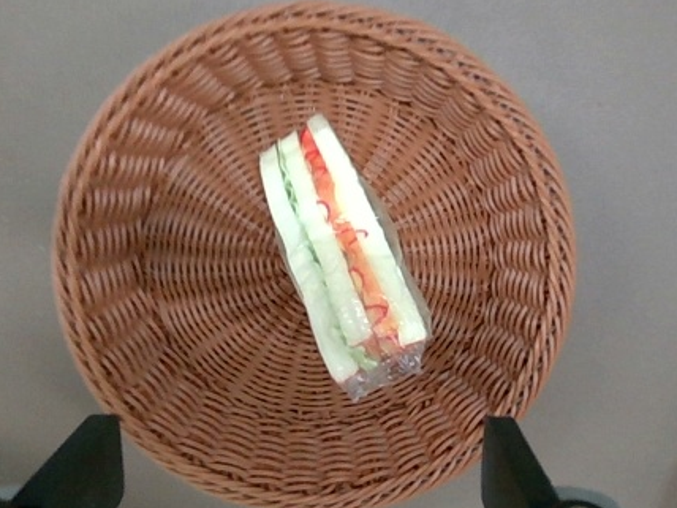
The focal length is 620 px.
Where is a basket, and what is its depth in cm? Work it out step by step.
Pixel: (184, 323)
Opposite edges: (132, 439), (494, 76)
Apparent size = √((494 − 132)² + (439 − 76)²) = 513 px
Actual size ≈ 29.1 cm
Distance = focal length × actual size / apparent size = 620 × 29.1 / 513 = 35.2 cm
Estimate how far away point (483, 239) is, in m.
0.381
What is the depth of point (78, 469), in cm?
12.5
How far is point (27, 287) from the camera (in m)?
0.396
